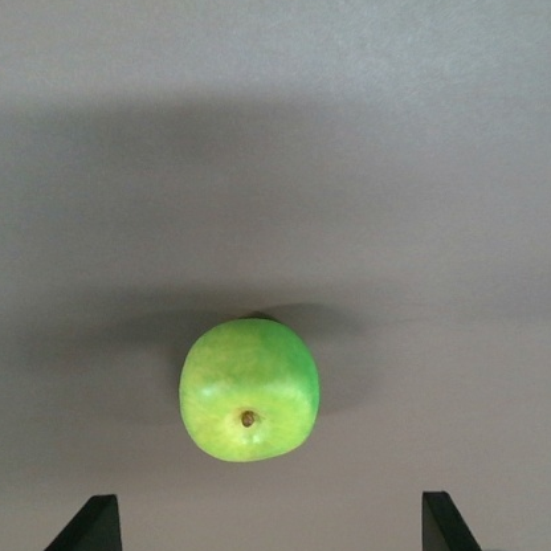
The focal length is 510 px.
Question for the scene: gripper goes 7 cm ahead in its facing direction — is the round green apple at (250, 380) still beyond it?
Yes.
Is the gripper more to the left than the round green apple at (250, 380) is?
No.
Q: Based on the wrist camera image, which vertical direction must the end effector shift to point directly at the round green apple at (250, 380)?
up
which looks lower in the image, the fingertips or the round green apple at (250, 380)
The fingertips.
